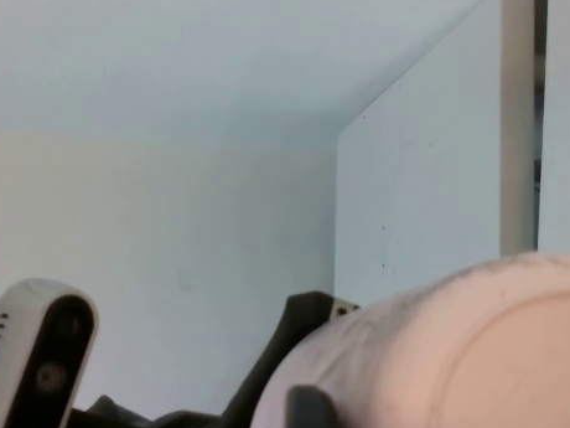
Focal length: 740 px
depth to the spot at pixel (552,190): 0.60 metres
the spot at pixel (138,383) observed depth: 1.27 metres
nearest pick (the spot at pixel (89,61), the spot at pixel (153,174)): the spot at pixel (89,61)
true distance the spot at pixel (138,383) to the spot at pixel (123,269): 0.20 metres
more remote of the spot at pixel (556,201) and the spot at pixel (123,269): the spot at pixel (123,269)
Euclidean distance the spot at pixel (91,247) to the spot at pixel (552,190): 0.86 metres
